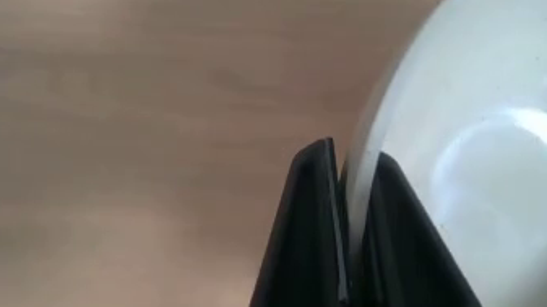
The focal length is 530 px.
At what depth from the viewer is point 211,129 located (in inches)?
6.73

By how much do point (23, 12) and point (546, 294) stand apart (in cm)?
18.7

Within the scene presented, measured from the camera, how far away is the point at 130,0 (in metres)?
0.18

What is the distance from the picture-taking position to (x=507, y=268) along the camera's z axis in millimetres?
164

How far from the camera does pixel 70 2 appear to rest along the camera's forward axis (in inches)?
6.86

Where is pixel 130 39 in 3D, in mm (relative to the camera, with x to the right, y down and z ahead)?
(-45, -36, 174)

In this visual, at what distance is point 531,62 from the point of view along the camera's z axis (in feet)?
0.47

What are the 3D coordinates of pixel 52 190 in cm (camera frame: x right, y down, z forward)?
(-6.4, 1.1, 15.8)

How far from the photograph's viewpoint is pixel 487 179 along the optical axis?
0.526 ft

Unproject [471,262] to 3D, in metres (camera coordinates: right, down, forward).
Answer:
(0.063, 0.034, 0.162)

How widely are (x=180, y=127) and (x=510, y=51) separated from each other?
0.10 metres

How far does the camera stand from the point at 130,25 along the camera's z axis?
175 mm

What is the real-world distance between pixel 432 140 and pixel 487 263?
1.80 inches

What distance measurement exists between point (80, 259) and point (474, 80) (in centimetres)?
12.3

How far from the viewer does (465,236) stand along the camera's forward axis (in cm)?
16.1

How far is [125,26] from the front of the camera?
0.17 m

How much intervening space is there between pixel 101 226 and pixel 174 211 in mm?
21
